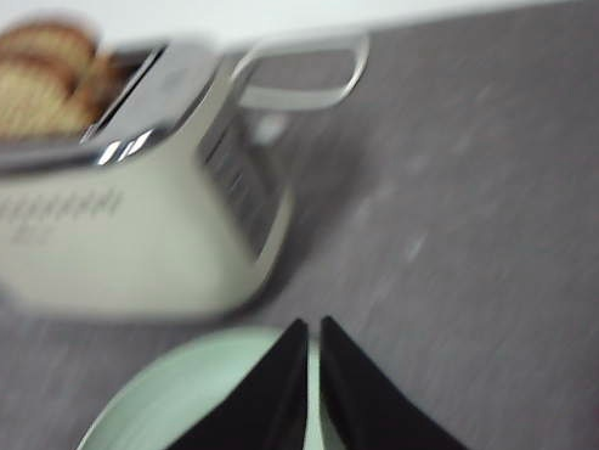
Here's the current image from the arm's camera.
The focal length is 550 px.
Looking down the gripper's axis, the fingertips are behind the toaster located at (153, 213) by 0.208 meters.
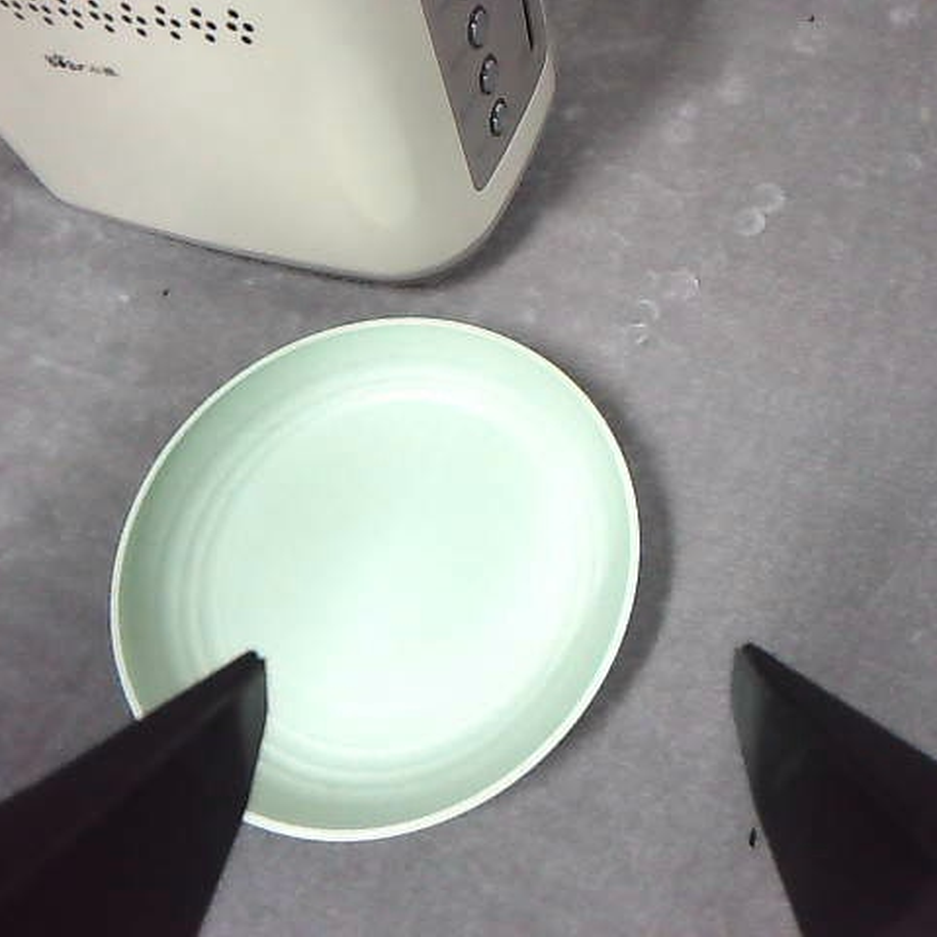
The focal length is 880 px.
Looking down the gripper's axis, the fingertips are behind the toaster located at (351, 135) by 0.229 meters.
